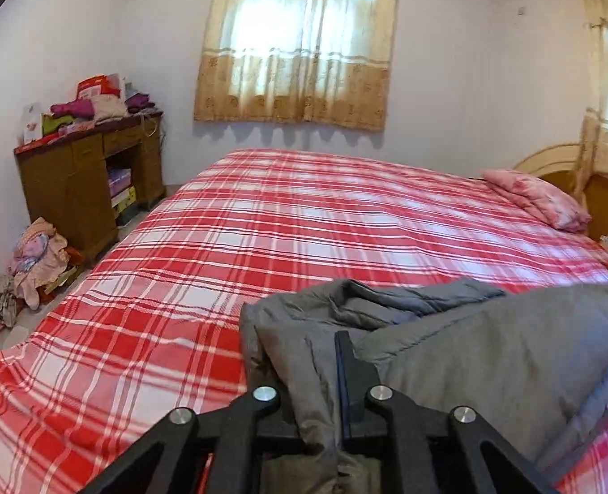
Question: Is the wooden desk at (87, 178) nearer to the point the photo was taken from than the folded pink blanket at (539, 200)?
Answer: nope

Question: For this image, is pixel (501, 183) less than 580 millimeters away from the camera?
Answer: nope

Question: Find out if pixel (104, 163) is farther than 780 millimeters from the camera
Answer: yep

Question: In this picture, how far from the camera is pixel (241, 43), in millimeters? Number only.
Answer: 1625

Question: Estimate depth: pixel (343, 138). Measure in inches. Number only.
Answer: 77.1

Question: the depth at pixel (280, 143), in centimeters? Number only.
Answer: 200.4

